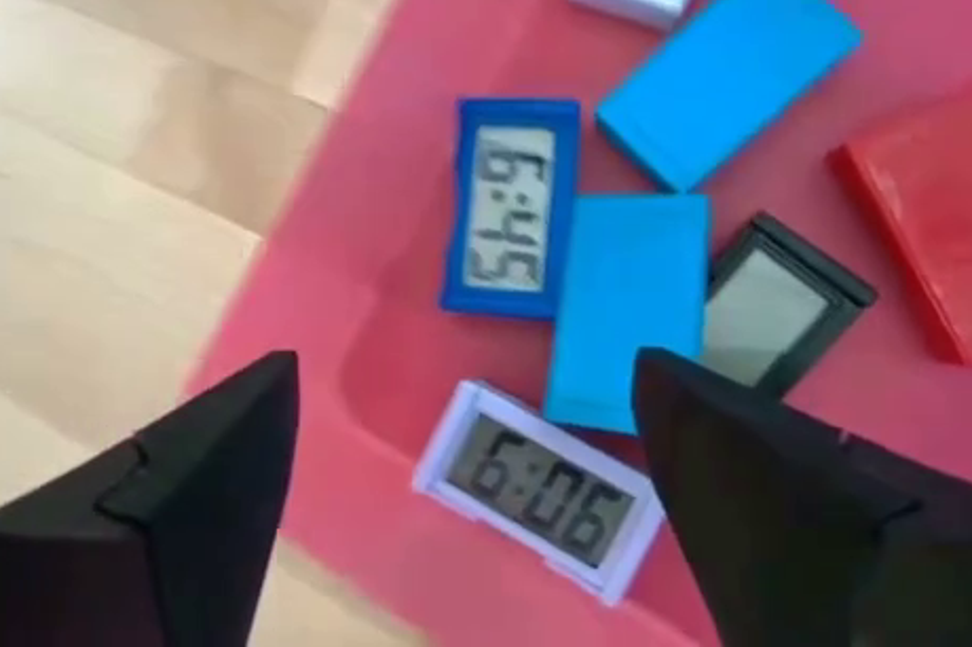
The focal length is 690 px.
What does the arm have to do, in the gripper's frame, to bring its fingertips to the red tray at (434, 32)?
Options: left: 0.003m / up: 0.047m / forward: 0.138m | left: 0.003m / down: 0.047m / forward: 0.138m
left: 0.003m / up: 0.047m / forward: 0.138m
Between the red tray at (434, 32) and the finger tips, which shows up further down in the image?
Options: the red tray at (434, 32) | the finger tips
the finger tips
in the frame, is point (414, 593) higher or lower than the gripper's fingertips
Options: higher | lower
lower
